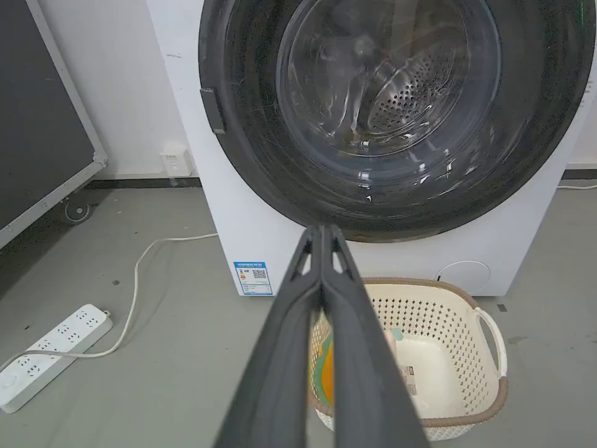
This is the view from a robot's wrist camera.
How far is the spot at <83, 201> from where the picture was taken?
45.0 inches
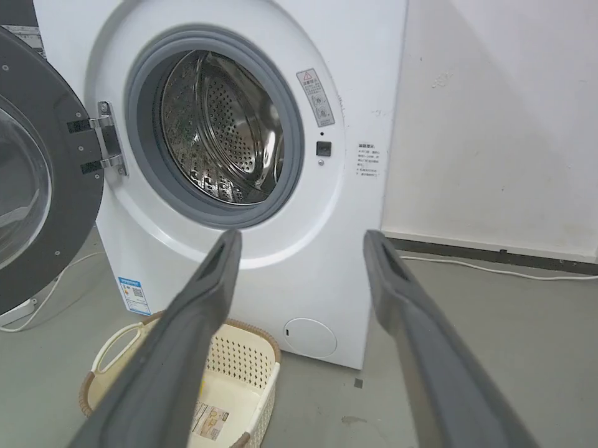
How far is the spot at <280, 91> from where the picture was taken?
17.4 inches
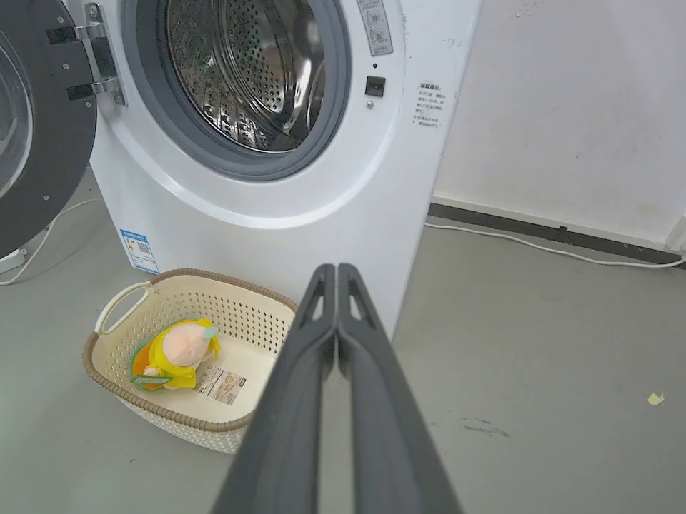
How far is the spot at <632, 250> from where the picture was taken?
38.3 inches
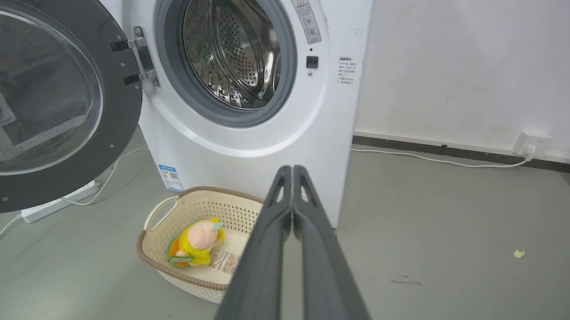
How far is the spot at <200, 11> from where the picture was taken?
23.4 inches
